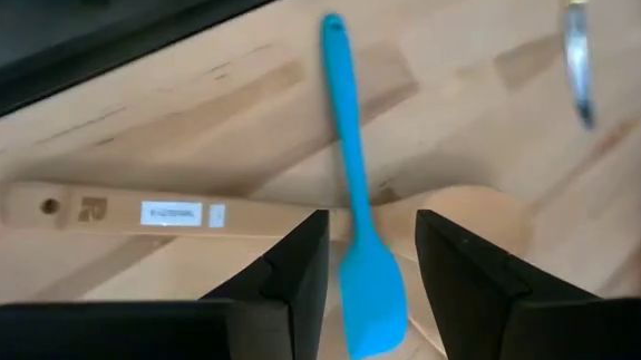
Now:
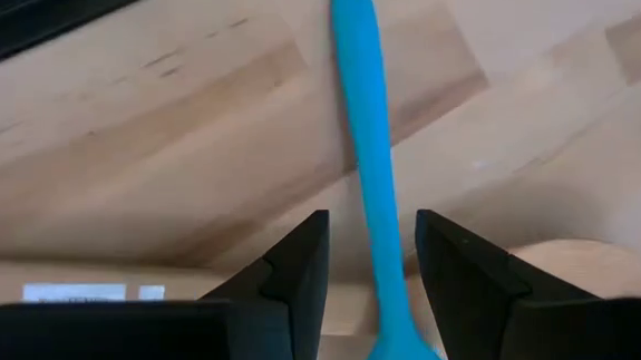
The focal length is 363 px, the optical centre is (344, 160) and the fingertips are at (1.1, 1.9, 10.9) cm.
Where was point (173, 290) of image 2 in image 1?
[229, 209]
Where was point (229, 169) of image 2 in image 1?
[257, 138]
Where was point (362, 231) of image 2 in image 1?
[343, 179]
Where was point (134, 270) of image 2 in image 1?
[204, 197]
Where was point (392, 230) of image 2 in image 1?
[362, 179]
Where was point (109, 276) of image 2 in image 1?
[191, 199]
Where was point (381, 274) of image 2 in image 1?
[356, 204]
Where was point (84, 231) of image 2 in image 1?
[170, 174]
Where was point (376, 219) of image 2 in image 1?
[353, 173]
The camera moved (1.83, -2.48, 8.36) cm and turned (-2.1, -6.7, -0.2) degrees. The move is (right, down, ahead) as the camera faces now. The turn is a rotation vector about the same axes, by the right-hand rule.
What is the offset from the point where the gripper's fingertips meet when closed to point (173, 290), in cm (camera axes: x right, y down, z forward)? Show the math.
In image 1: (229, 209)
Lens distortion: small
Without the rotation = (229, 209) rotated by (2.1, 6.7, 0.2) degrees = (274, 194)
Shift in x = 274 − 173 = 101 px
Pixels from centre = 274 − 344 = -70 px
Depth = (focal length × move right − pixels from centre × move ahead) ÷ shift = (363 × 1.83 − (-70) × 8.36) ÷ 101 = (664.29 − (-585.2)) ÷ 101 = 1249.49 ÷ 101 = 12.4 cm
Right of the camera = (x − centre x) × depth ÷ focal length = (173 − 344) × 12.4 ÷ 363 = -5.8 cm
Down from the camera = (y − centre y) × depth ÷ focal length = (290 − 160) × 12.4 ÷ 363 = 4.4 cm
From the fingertips = (right, down, depth) − fingertips = (-5.8, 4.4, 12.4) − (1.1, 1.9, 10.9) = (-6.9, 2.5, 1.5) cm
Would closing now pinch that exact spot? no
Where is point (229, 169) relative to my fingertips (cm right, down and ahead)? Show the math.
In image 1: (257, 138)
Lens distortion: small
Without the rotation = (257, 138) rotated by (2.1, 6.7, 0.2) degrees = (301, 125)
Shift in x = 301 − 229 = 72 px
Pixels from centre = 301 − 344 = -43 px
Depth = (focal length × move right − pixels from centre × move ahead) ÷ shift = (363 × 1.83 − (-43) × 8.36) ÷ 72 = (664.29 − (-359.48)) ÷ 72 = 1023.77 ÷ 72 = 14.2 cm
Right of the camera = (x − centre x) × depth ÷ focal length = (229 − 344) × 14.2 ÷ 363 = -4.5 cm
Down from the camera = (y − centre y) × depth ÷ focal length = (169 − 160) × 14.2 ÷ 363 = 0.4 cm
From the fingertips = (right, down, depth) − fingertips = (-4.5, 0.4, 14.2) − (1.1, 1.9, 10.9) = (-5.6, -1.5, 3.3) cm
Would closing now pinch that exact spot? no
